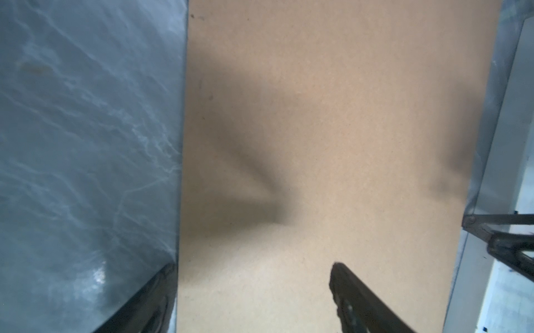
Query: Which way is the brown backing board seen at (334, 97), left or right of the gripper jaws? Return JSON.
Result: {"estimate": "right"}
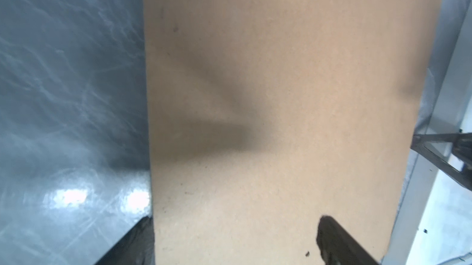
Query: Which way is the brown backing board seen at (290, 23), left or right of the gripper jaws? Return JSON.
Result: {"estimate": "right"}
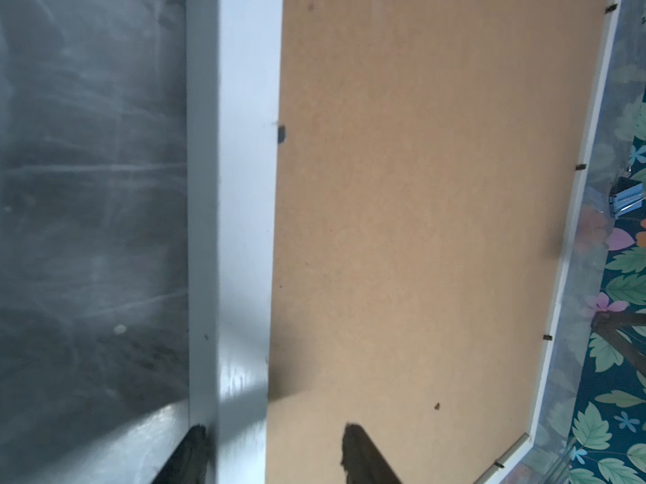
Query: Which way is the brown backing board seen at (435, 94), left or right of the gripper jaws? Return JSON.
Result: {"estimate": "right"}
